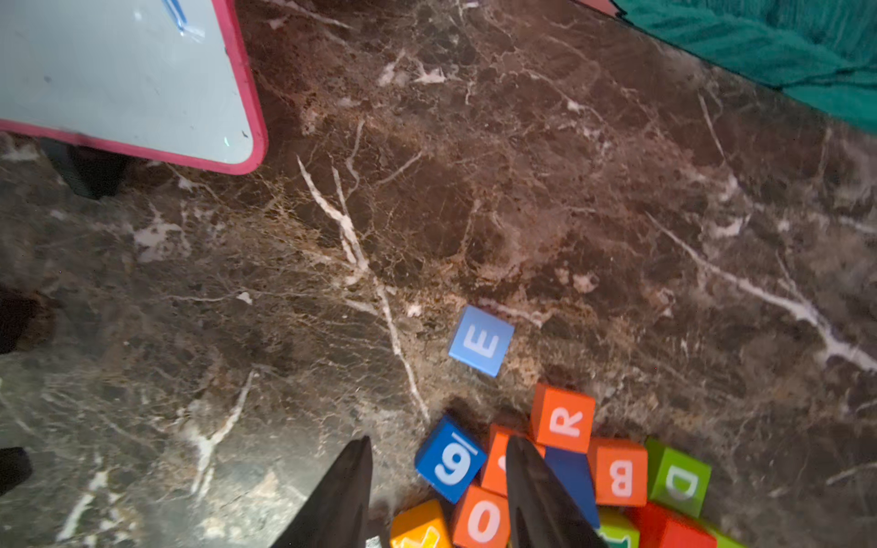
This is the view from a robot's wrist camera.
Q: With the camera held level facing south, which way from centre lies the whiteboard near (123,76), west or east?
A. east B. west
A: A
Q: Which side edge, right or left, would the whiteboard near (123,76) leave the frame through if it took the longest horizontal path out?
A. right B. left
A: A
